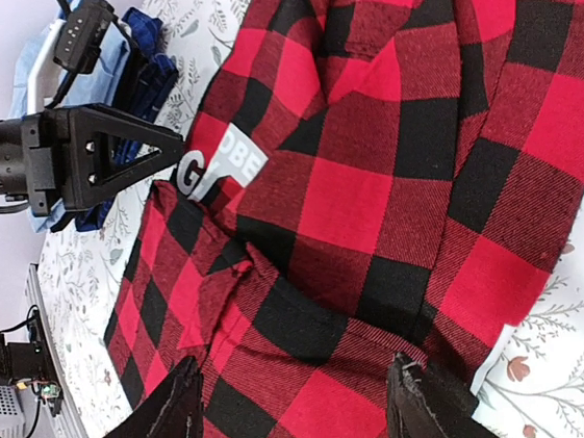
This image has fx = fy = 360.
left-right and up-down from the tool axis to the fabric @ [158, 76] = Left by 127 millimeters and up by 51 millimeters.
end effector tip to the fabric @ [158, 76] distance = 305 millimeters.
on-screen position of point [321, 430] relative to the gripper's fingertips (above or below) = Below.
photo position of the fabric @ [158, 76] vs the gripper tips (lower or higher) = Higher.
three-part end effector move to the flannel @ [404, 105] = Right by 56 millimeters, up by 54 millimeters and forward by 104 millimeters.
